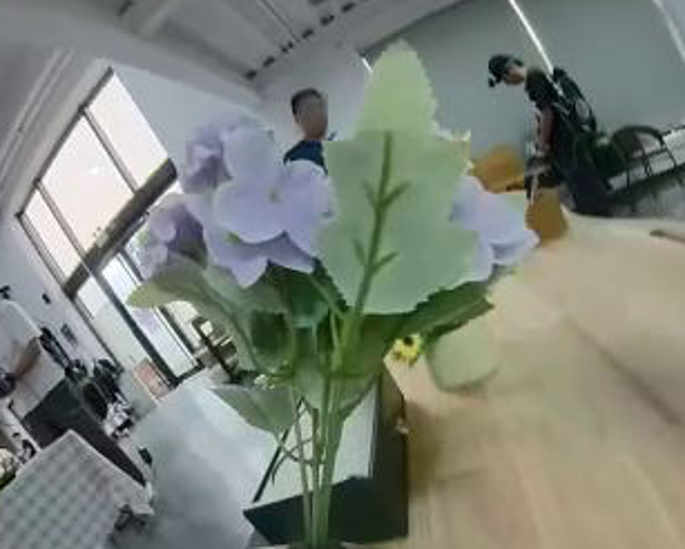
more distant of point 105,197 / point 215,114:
point 105,197
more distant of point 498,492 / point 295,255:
point 498,492
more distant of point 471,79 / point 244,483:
point 471,79
